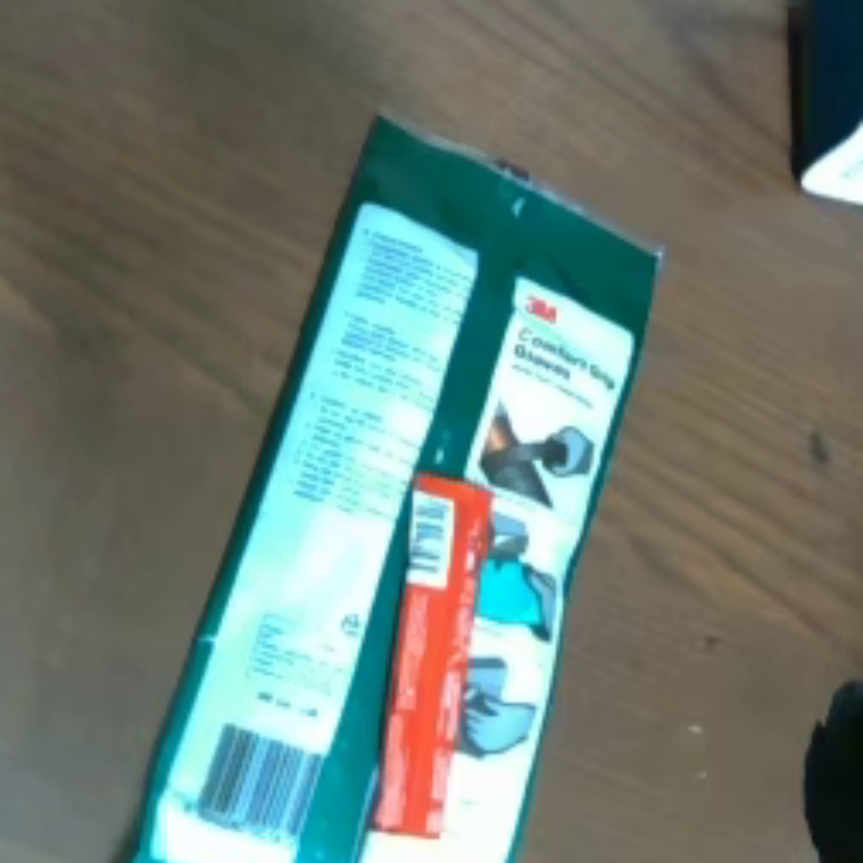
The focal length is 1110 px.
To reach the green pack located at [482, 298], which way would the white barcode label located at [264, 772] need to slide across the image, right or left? right
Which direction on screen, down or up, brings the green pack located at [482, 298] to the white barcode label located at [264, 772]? down
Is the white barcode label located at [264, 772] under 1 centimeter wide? no
